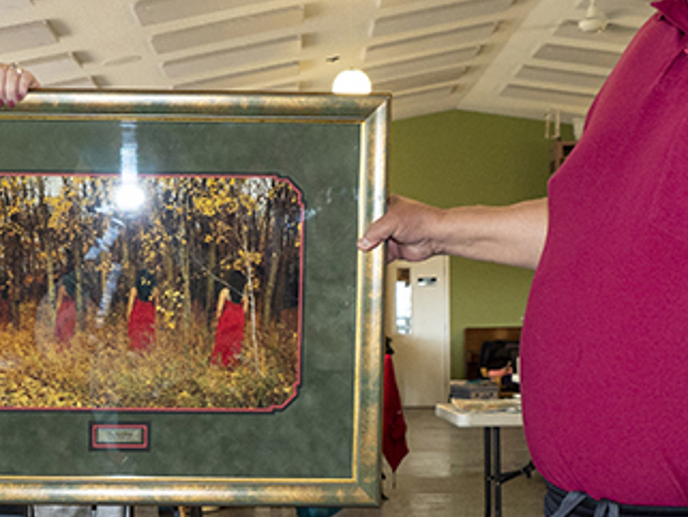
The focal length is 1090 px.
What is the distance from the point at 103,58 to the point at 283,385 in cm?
817

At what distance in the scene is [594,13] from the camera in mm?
10198

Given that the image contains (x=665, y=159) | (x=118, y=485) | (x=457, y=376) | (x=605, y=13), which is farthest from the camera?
(x=457, y=376)

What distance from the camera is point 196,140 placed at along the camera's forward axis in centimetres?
156

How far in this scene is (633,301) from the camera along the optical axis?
129 centimetres

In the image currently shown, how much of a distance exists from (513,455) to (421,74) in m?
5.71

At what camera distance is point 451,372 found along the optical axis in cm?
1647

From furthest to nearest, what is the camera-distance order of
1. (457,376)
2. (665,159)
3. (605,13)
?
(457,376) → (605,13) → (665,159)

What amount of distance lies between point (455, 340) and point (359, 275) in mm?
14899

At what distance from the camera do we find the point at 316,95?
154cm

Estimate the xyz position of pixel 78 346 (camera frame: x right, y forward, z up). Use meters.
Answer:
(-0.39, 1.58, -0.13)

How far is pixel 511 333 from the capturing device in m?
16.1

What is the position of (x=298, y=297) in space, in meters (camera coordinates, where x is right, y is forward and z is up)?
(-0.07, 1.59, -0.06)

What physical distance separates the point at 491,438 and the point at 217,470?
3859mm

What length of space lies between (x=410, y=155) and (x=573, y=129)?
2.41m

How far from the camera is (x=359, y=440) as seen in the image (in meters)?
1.60

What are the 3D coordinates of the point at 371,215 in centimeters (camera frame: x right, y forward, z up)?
(4, 158, 6)

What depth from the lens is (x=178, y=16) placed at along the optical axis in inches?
338

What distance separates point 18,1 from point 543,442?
653 centimetres

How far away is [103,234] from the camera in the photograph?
5.14 ft

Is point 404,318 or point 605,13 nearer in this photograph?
point 605,13

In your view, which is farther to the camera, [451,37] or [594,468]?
[451,37]

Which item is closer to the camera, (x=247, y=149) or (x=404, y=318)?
(x=247, y=149)
